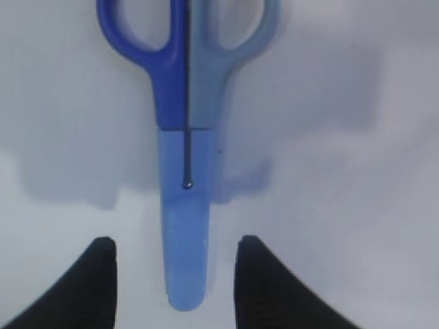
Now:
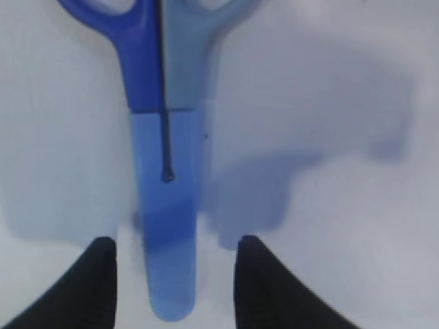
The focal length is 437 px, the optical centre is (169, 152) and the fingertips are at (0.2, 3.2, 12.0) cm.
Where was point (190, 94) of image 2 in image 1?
[209, 116]
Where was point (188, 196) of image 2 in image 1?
[202, 203]
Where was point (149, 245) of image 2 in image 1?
[167, 243]
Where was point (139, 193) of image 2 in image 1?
[161, 199]
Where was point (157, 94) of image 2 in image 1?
[181, 115]
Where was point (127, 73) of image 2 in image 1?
[159, 97]
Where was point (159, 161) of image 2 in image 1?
[181, 171]
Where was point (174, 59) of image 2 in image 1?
[197, 87]
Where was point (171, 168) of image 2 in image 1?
[190, 177]
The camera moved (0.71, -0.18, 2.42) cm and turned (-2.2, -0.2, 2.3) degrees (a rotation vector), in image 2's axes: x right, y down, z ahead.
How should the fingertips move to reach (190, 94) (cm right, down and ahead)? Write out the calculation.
Match in image 1: (209, 116)
Lens distortion: small
With the camera's turn undone = (209, 116) rotated by (2.2, 0.2, -2.3) degrees = (209, 97)
Disparity in x = 209 - 190 = 19 px
Pixels from centre = 209 - 169 = 40 px
Depth = (focal length · move right - pixels from centre · move ahead) / disparity = (437 · 0.71 - 40 · 2.42) / 19 = (310.27 - 96.8) / 19 = 213.47 / 19 = 11.2 cm
Right of the camera = (x - centre x) · depth / focal length = (190 - 169) · 11.2 / 437 = 0.5 cm
Down from the camera = (y - centre y) · depth / focal length = (94 - 152) · 11.2 / 437 = -1.5 cm
From the fingertips = (right, down, depth) - fingertips = (0.5, -1.5, 11.2) - (0.2, 3.2, 12.0) = (0.3, -4.7, -0.8) cm
Would closing now pinch that exact spot? no
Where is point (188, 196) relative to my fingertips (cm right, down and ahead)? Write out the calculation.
Match in image 1: (202, 203)
Lens distortion: small
With the camera's turn undone = (202, 203) rotated by (2.2, 0.2, -2.3) degrees = (205, 185)
Disparity in x = 205 - 188 = 17 px
Pixels from centre = 205 - 169 = 36 px
Depth = (focal length · move right - pixels from centre · move ahead) / disparity = (437 · 0.71 - 36 · 2.42) / 17 = (310.27 - 87.12) / 17 = 223.15 / 17 = 13.1 cm
Right of the camera = (x - centre x) · depth / focal length = (188 - 169) · 13.1 / 437 = 0.6 cm
Down from the camera = (y - centre y) · depth / focal length = (196 - 152) · 13.1 / 437 = 1.3 cm
From the fingertips = (right, down, depth) - fingertips = (0.6, 1.3, 13.1) - (0.2, 3.2, 12.0) = (0.4, -1.9, 1.1) cm
Would closing now pinch that exact spot? no
